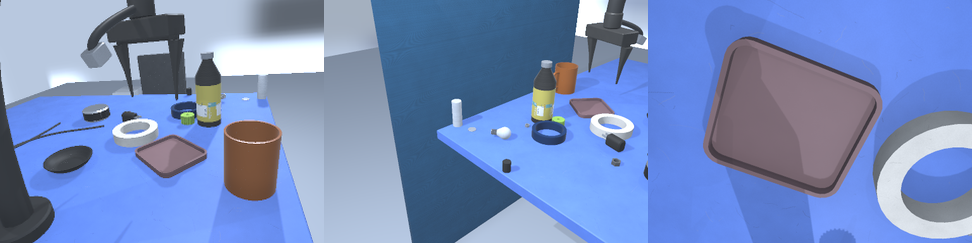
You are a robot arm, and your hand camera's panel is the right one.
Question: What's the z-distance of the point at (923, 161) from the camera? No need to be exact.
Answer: 244 millimeters.

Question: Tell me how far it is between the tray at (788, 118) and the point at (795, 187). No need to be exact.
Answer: 66 millimeters.

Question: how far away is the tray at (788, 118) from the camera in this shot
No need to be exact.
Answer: 230 millimeters.

